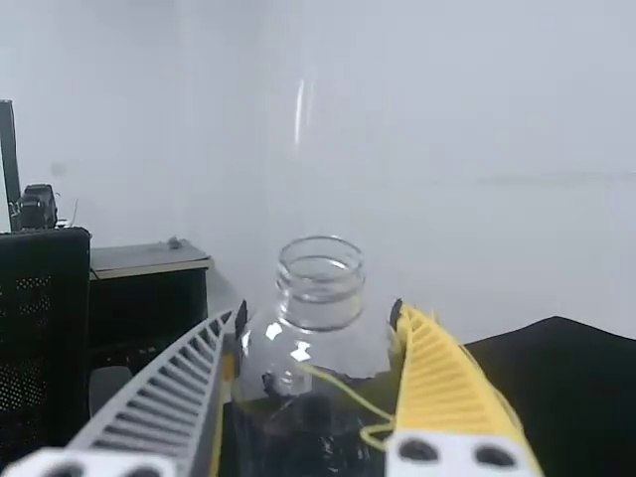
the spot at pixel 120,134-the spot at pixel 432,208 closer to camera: the spot at pixel 432,208
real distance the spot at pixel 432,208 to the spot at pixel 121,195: 1.03 metres
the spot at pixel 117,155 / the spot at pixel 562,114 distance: 1.23 metres
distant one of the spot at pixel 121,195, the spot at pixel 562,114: the spot at pixel 121,195
